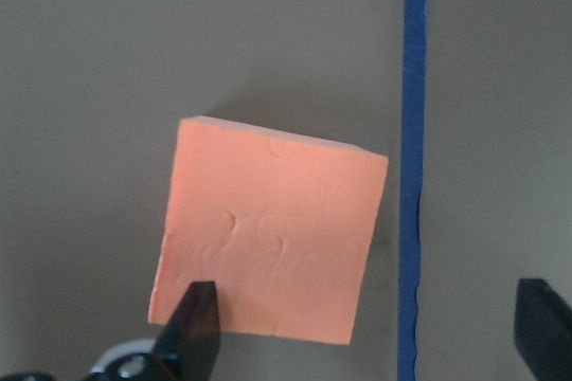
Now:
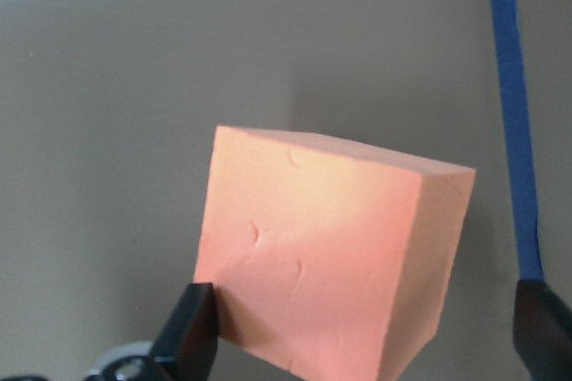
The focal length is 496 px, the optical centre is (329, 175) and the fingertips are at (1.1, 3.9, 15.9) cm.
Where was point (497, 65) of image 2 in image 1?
[403, 47]
